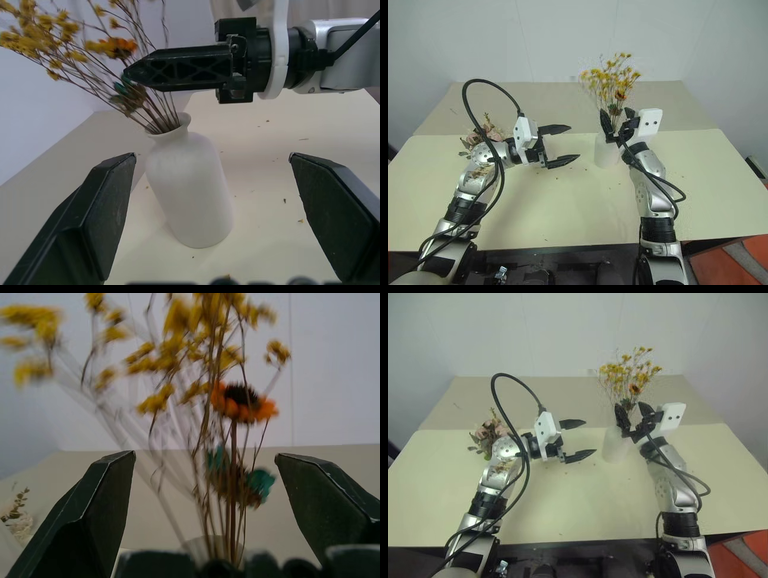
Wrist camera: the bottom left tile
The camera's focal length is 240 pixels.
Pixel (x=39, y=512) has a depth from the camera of 47.2 centimetres.
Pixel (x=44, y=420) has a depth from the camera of 82.3 centimetres.
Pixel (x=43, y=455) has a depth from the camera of 87.6 centimetres.
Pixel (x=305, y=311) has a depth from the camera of 51.6 centimetres.
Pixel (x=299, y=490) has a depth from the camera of 8.8 centimetres.
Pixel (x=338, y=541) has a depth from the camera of 6.7 centimetres.
